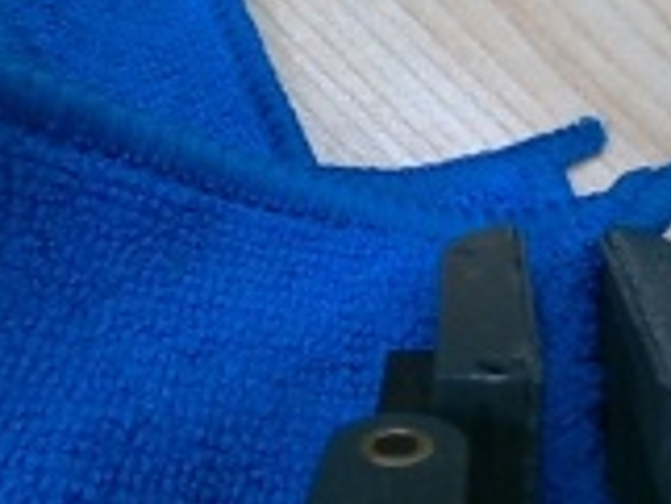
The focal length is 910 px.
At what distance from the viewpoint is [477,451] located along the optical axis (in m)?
0.074

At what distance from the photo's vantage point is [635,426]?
0.077 m

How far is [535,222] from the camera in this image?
0.334 ft

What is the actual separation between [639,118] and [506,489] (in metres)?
0.071

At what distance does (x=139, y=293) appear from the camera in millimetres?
95

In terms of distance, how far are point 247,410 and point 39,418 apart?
0.063 ft

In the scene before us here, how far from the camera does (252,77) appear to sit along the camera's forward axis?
13.9 centimetres

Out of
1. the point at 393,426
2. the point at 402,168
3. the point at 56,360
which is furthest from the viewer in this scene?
the point at 402,168

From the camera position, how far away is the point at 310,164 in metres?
0.133

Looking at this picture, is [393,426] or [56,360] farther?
[56,360]

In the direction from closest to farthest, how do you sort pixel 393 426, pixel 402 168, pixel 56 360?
pixel 393 426 < pixel 56 360 < pixel 402 168

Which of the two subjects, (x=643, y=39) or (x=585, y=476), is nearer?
(x=585, y=476)

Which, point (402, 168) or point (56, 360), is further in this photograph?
point (402, 168)

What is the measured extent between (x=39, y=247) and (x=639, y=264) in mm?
58

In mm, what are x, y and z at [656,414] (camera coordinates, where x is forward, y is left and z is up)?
(71, -26, -13)

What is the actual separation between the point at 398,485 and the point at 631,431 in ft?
0.083

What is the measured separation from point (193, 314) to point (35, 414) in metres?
0.017

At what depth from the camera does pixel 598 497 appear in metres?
0.083

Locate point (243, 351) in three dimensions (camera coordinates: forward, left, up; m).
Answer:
(0.096, 0.009, -0.010)

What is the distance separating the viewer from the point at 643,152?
12.3 centimetres

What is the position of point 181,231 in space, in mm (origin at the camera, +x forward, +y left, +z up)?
(97, 15, 2)

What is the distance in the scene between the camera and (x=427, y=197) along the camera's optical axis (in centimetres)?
10.7
